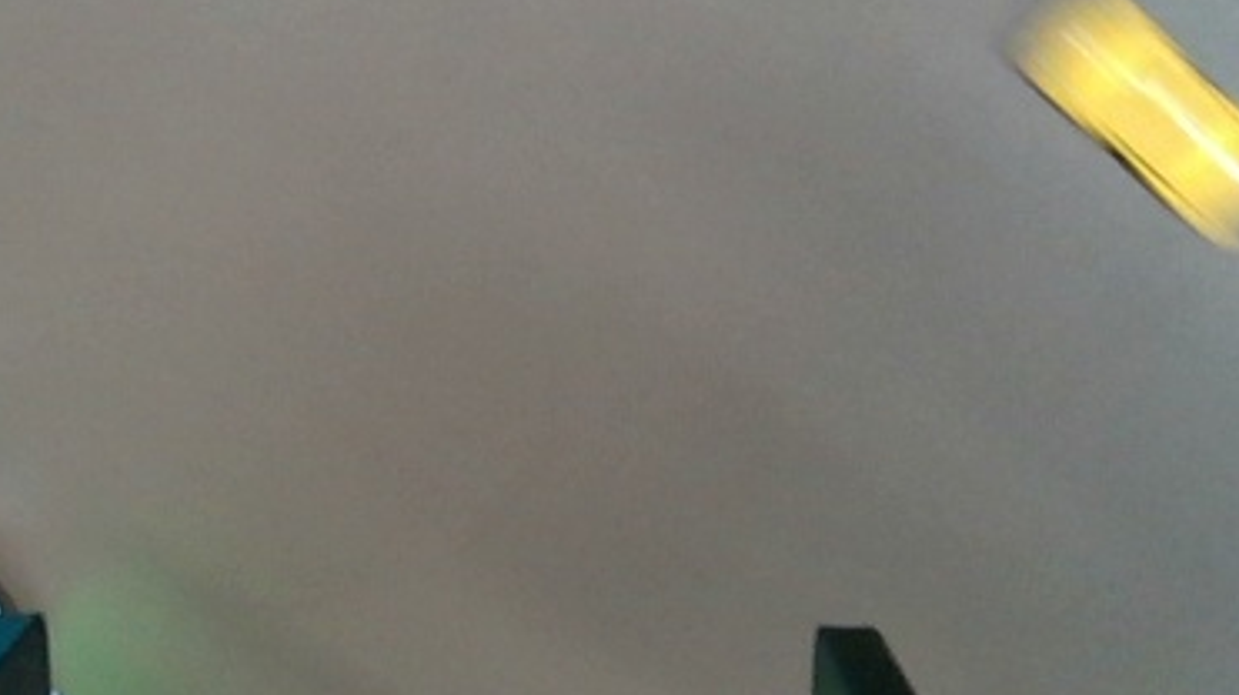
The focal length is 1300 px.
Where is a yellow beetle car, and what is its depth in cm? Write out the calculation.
Position in the image: (1117, 75)
Opposite edges: (1123, 162), (1201, 74)
Apparent size = sqrt((1201 - 1123)^2 + (162 - 74)^2) = 118 px
Physical size: about 4.6 cm
Depth = focal length * physical size / apparent size = 1300 * 4.6 / 118 = 50.7 cm
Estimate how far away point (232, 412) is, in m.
0.62
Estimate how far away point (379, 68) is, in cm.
55.7
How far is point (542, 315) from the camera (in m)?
0.59
